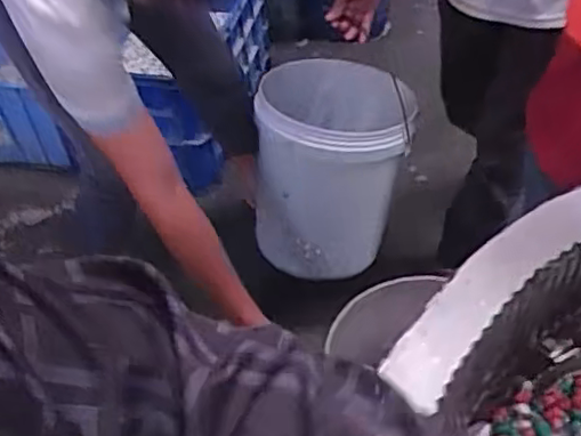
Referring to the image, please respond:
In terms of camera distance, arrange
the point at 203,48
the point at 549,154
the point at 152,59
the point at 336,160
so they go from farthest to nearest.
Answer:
the point at 152,59, the point at 203,48, the point at 336,160, the point at 549,154

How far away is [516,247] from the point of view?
0.604m

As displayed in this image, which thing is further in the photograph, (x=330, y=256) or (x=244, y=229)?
(x=244, y=229)

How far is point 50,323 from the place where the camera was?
0.871 ft

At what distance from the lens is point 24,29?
36.98 inches

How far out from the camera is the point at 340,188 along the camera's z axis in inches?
52.31

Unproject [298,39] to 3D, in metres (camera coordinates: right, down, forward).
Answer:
(0.028, -0.620, 2.559)

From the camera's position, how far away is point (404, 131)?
130.0 centimetres

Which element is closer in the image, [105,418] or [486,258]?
[105,418]

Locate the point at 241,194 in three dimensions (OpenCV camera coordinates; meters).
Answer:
(-0.131, -0.063, 1.975)

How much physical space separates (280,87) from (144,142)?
1.556ft

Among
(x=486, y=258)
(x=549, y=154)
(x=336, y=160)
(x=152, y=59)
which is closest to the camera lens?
(x=486, y=258)

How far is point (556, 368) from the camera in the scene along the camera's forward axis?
28.17 inches

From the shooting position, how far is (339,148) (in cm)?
130.3

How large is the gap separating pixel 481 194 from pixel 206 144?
751 millimetres

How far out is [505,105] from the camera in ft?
4.310

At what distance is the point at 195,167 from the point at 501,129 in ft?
2.954

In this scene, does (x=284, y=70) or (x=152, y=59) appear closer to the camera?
(x=284, y=70)

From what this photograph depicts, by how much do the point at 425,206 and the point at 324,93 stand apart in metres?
0.506

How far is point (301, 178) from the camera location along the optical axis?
1.347 m

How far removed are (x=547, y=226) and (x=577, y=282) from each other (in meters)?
0.070

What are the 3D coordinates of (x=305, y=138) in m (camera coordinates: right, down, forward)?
(0.026, -0.140, 1.304)

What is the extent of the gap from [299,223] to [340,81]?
0.295 m
